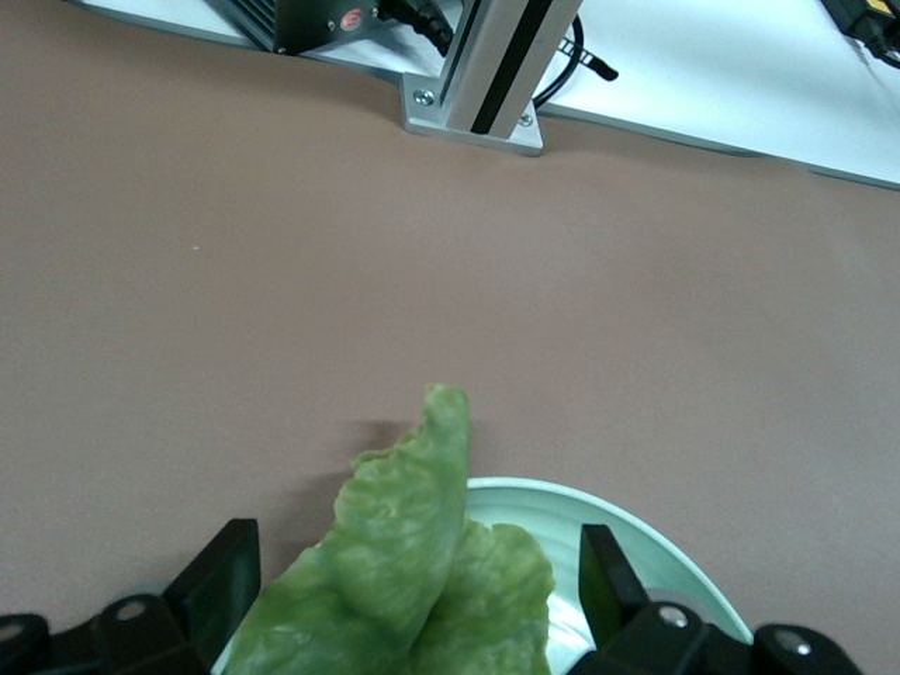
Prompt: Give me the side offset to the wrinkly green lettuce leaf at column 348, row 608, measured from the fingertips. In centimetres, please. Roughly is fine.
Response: 2 cm to the left

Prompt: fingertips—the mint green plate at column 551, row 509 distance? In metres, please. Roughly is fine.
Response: 0.05 m

